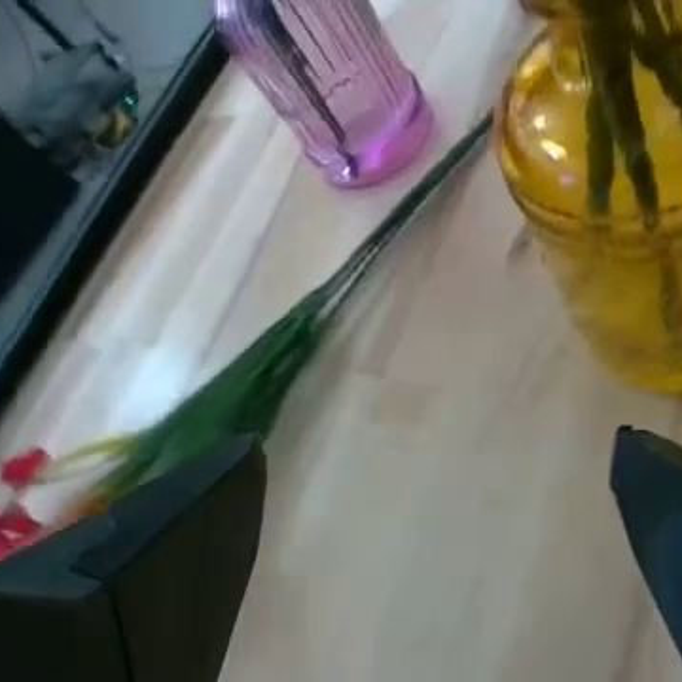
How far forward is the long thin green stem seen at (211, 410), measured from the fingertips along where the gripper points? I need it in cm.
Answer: 12.9 cm
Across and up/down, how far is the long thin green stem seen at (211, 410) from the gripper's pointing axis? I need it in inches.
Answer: Left: 3.2 in / down: 2.1 in
